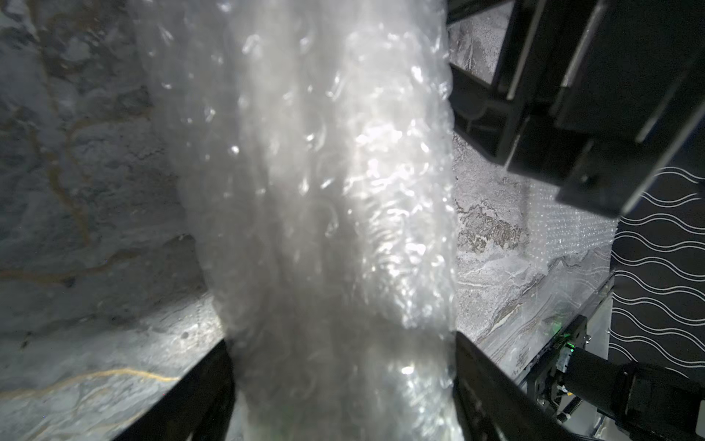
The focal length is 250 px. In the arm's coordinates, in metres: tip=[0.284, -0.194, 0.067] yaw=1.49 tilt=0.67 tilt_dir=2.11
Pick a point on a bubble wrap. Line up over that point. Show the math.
Bubble wrap: pixel (302, 112)
Going straight down, the gripper lands at: (348, 350)
Gap right in the image: about -0.025 m
Gap up in the image: about 0.075 m
Image right, in the arm's axes = (cos(yaw), sin(yaw)) = (cos(1.49), sin(1.49)) = (0.081, 0.997)
Image up, in the arm's axes = (-sin(yaw), cos(yaw)) = (-0.997, 0.081)
Move = gap right * image right + gap up * image up = -0.025 * (0.081, 0.997) + 0.075 * (-0.997, 0.081) = (-0.077, -0.019) m
Target = tip + move = (0.284, -0.194) + (-0.077, -0.019) = (0.207, -0.213) m
Distance to move = sqrt((-0.077)^2 + (-0.019)^2) = 0.079 m
Lined up before moving (within 0.02 m)? 0.079 >= 0.02, so no
